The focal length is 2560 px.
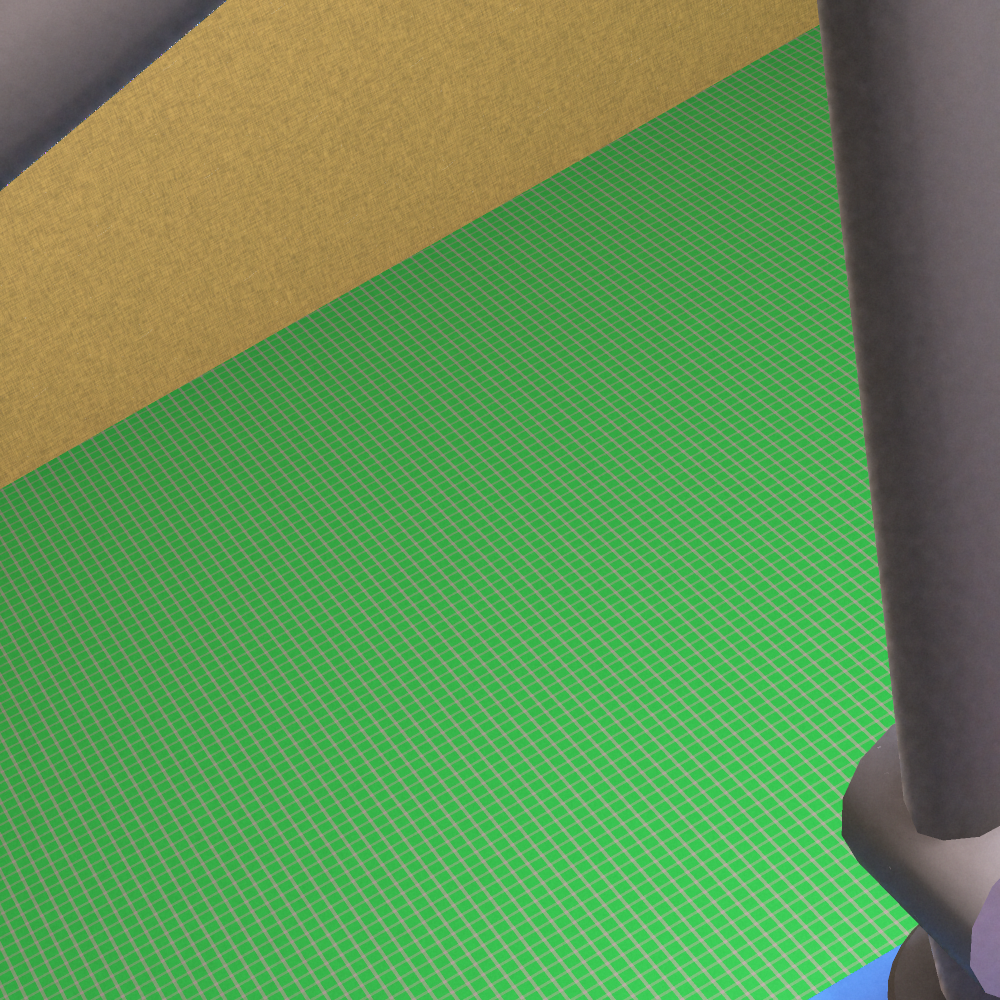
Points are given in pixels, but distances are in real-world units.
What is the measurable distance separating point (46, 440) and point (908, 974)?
242.7cm

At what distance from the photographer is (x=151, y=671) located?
10.174ft

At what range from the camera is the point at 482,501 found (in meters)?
3.20

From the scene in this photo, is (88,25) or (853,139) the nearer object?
(88,25)

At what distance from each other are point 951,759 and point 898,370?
20.1cm

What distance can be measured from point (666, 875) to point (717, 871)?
0.174 ft

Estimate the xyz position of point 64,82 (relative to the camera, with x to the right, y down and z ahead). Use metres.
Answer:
(-0.142, -0.137, 0.839)

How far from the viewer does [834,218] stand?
3.50 meters

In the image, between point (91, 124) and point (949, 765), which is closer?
point (949, 765)

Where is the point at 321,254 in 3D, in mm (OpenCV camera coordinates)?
(-253, -348, 3635)

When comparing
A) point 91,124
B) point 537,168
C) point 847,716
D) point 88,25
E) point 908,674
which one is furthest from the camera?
point 537,168

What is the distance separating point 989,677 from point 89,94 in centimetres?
46.7

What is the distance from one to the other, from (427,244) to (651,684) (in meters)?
1.09

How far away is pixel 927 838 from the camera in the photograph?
1.16 meters

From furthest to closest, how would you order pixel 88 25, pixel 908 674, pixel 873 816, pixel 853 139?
1. pixel 873 816
2. pixel 908 674
3. pixel 853 139
4. pixel 88 25

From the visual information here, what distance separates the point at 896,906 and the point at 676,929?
21.9 cm

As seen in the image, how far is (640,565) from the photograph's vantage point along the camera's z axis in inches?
118.67

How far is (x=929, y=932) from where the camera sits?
118.0 centimetres

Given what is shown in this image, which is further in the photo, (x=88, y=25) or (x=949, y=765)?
(x=949, y=765)

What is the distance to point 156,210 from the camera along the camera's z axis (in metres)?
3.47

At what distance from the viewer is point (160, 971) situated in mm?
2690

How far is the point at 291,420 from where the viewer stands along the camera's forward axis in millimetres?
3457

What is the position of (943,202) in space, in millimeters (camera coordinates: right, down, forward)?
(166, -111, 959)
